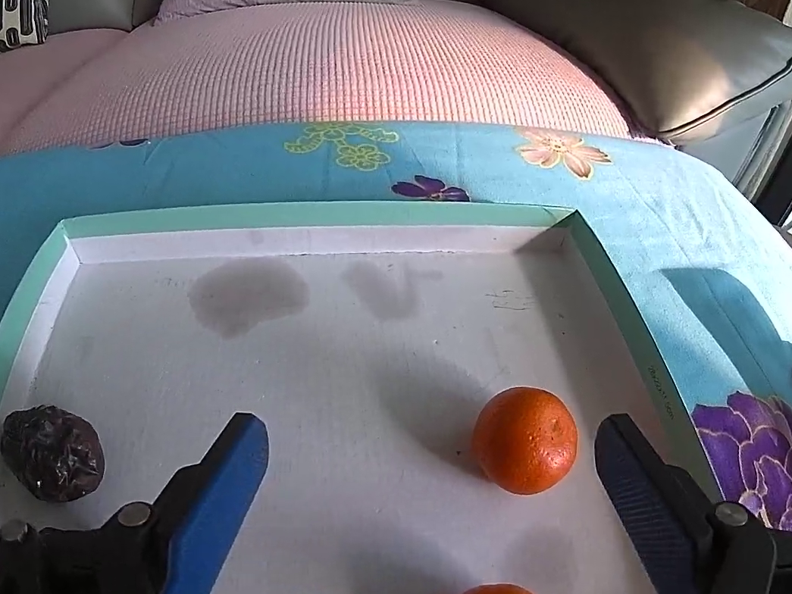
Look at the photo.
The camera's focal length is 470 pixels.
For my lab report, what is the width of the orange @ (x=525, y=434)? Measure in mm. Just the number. 37
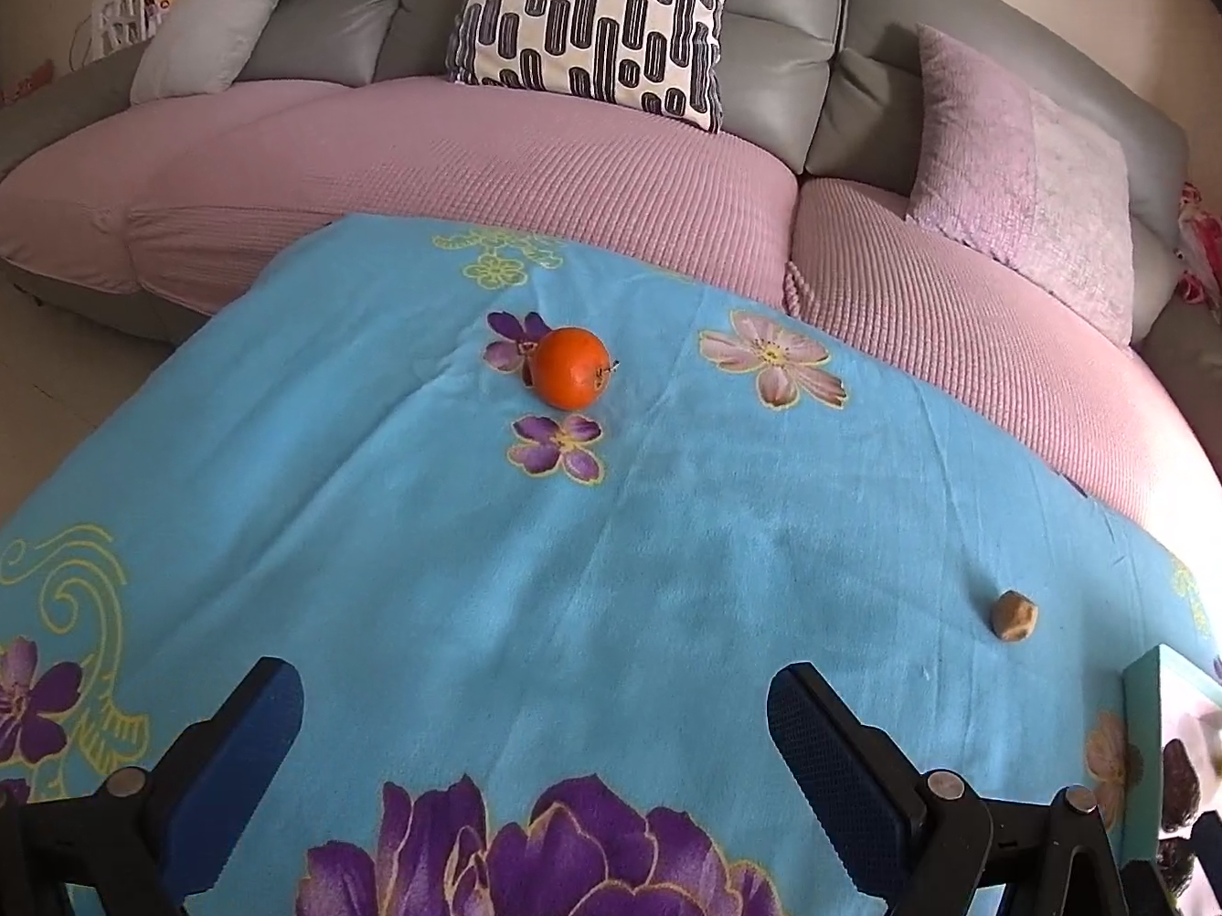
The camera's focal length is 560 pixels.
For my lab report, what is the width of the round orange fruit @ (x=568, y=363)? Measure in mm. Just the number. 34
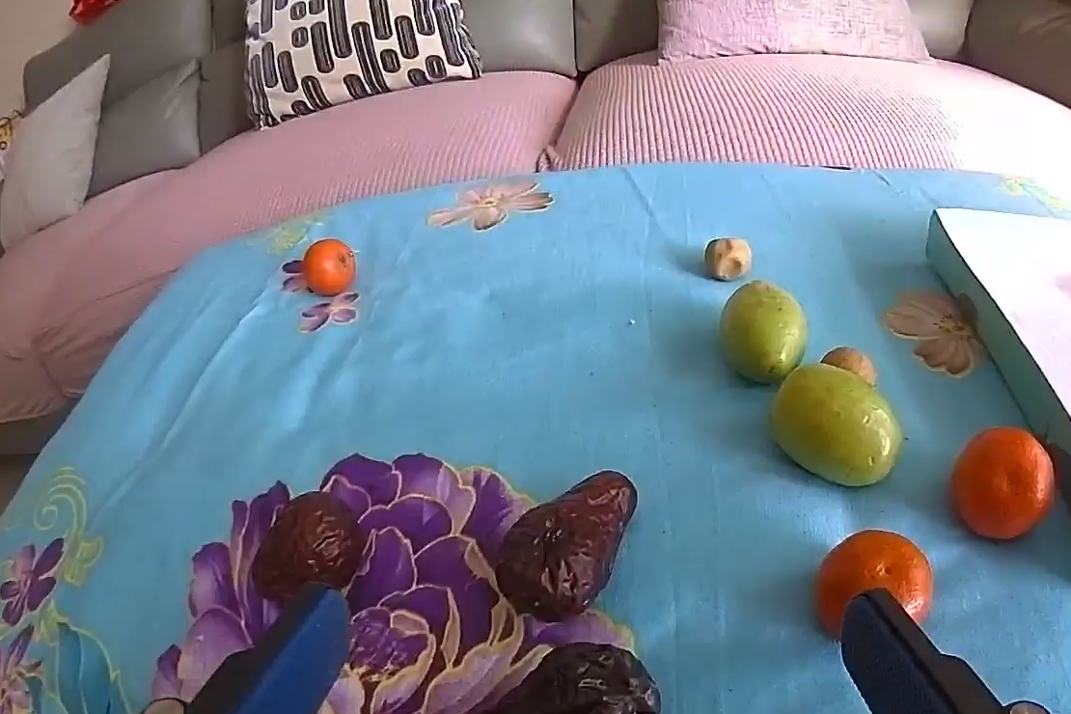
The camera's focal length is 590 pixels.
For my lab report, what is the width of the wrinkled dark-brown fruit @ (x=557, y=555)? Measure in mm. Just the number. 32
